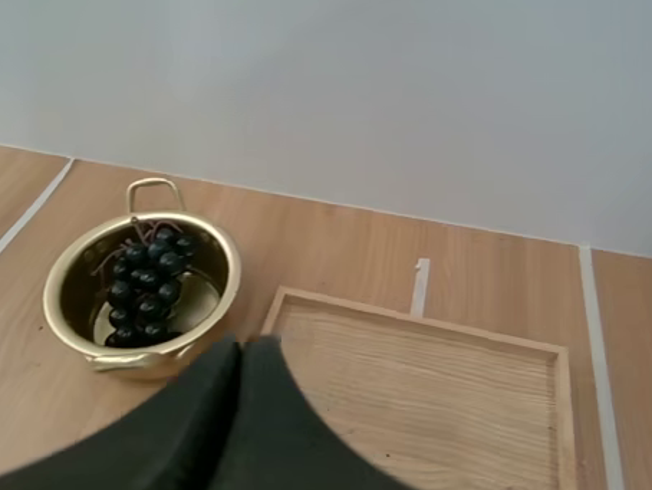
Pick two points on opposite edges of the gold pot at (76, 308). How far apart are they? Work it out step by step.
Real size: about 16.2 cm
Edges: (81, 354), (212, 222)
Apparent size = sqrt((212 - 81)^2 + (354 - 222)^2) = 186 px
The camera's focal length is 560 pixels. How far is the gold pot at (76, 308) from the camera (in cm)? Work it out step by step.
Distance = focal length * real size / apparent size = 560 * 16.2 / 186 = 48.8 cm
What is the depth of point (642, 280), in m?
0.56
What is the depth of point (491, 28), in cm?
46.0
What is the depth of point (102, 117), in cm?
65.0
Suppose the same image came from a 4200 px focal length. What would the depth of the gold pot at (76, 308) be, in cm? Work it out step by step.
Distance = focal length * real size / apparent size = 4200 * 16.2 / 186 = 365.8 cm
